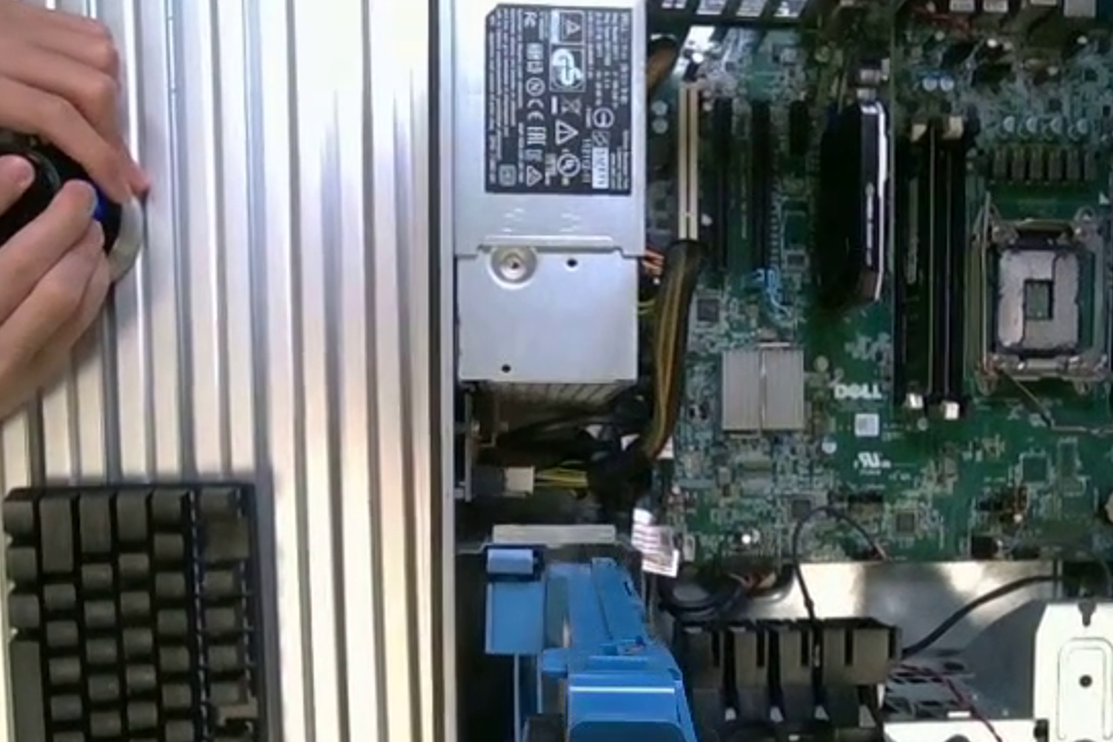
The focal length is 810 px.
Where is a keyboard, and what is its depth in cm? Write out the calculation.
Position in the image: (121, 689)
Endpoints: (18, 723), (259, 712)
Size in pixels = sqrt((259 - 18)**2 + (723 - 712)**2) = 241 px
Real size ~ 12.0 cm
Depth = focal length * real size / size in pixels = 810 * 12.0 / 241 = 40.3 cm
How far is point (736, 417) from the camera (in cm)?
42.5
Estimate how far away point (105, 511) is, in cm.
40.8
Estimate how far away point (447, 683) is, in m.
0.280
